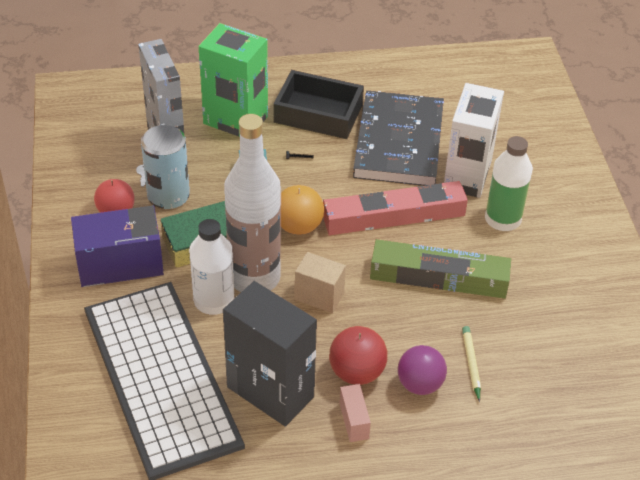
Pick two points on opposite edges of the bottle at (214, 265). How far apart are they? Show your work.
Real span ≈ 5.6 cm
Edges: (191, 267), (232, 265)
Span in pixels = √((232 − 191)² + (267 − 265)²) = 41 px
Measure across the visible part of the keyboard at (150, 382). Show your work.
Real span ≈ 12.8 cm
Edges: (117, 395), (206, 362)
Span in pixels = √((206 − 117)² + (395 − 362)²) = 95 px
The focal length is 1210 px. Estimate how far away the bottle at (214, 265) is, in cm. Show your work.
Depth = focal length × real span / span in pixels = 1210 × 5.6 / 41 = 165.3 cm
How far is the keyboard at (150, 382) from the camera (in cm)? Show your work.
Depth = focal length × real span / span in pixels = 1210 × 12.8 / 95 = 163.0 cm
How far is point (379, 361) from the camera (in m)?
1.606
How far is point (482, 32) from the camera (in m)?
3.187
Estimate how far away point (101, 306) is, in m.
1.707
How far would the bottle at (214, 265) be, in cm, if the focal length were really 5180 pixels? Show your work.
Depth = focal length × real span / span in pixels = 5180 × 5.6 / 41 = 707.5 cm
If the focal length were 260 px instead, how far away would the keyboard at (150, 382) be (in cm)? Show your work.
Depth = focal length × real span / span in pixels = 260 × 12.8 / 95 = 35.0 cm
